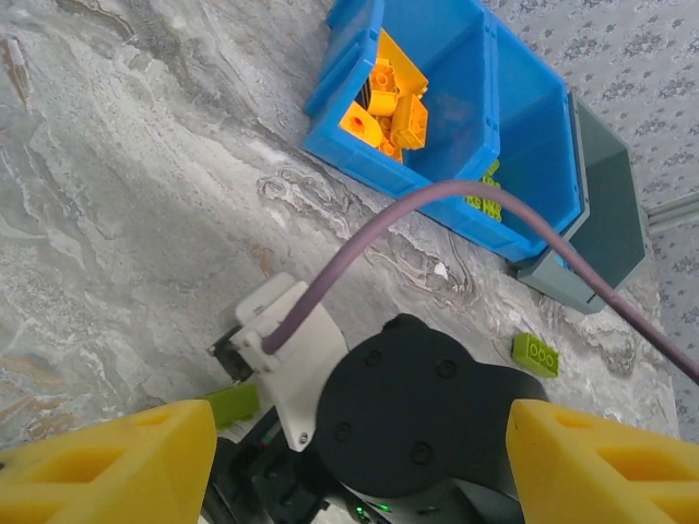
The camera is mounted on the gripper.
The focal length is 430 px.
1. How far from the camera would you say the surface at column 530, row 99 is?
558 millimetres from the camera.
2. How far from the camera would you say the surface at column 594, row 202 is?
619 millimetres from the camera.
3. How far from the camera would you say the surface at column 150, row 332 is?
293 millimetres from the camera.
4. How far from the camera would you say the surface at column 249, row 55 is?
411 millimetres from the camera.
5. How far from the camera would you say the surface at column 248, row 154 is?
378 millimetres from the camera.
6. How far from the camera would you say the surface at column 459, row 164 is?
417 millimetres from the camera.
